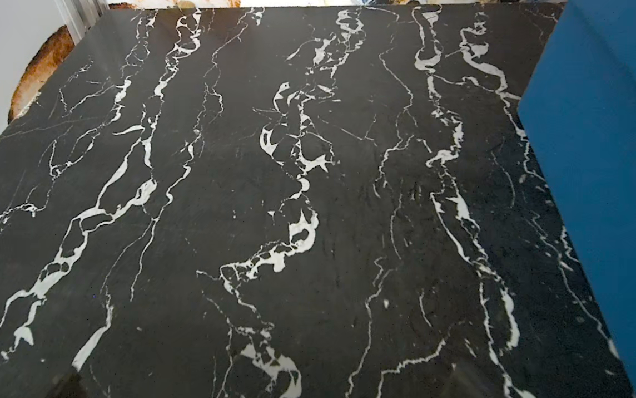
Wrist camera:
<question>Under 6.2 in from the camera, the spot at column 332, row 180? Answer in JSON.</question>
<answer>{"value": false}</answer>
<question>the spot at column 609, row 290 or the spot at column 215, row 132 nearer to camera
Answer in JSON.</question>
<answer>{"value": "spot at column 609, row 290"}</answer>
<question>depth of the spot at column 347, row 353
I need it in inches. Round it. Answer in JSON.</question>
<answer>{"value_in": 7}</answer>
